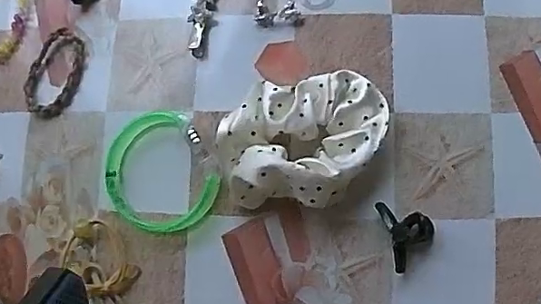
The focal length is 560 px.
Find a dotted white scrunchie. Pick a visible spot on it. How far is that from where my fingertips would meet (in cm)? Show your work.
Where the fingertips would meet: pixel (326, 269), depth ~ 12.9 cm
Dotted white scrunchie: pixel (338, 112), depth ~ 32.8 cm
Ahead = object depth - fingertip depth = 32.8 - 12.9 = 19.9 cm
Right of the fingertips ~ 0.9 cm
Down from the fingertips ~ -3.8 cm
Straight-line distance = sqrt(ahead**2 + right**2 + down**2) = sqrt(19.9**2 + 0.9**2 + (-3.8)**2) = 20.3 cm
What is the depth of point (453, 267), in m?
0.323
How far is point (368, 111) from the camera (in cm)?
33.4
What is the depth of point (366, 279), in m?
0.325
